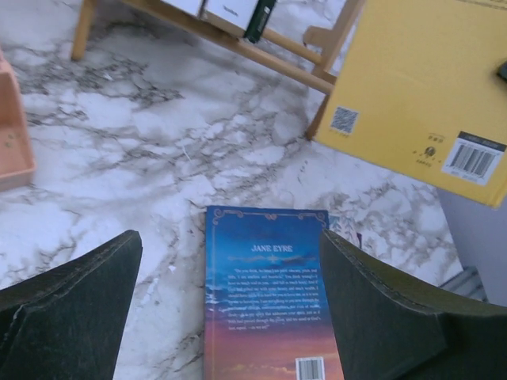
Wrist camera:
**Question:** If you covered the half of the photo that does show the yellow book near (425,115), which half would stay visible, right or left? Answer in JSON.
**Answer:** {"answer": "left"}

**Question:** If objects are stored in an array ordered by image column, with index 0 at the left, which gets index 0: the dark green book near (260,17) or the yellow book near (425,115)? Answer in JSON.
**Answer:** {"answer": "the dark green book"}

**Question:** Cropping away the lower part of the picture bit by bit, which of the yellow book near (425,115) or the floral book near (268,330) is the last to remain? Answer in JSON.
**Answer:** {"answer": "the yellow book"}

